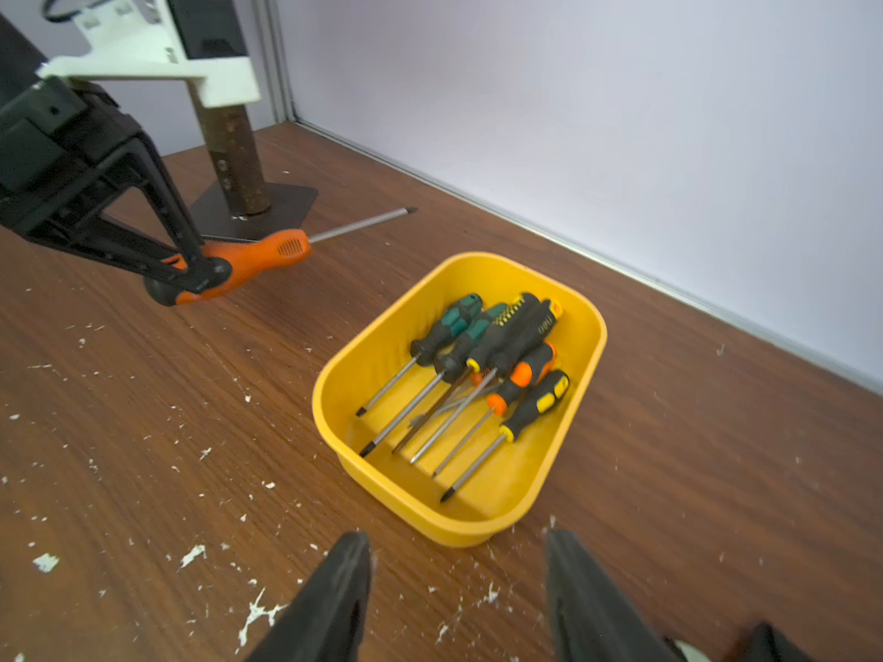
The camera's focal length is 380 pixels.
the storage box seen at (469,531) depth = 0.21 metres
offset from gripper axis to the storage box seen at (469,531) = right 0.01 metres, down 0.10 metres
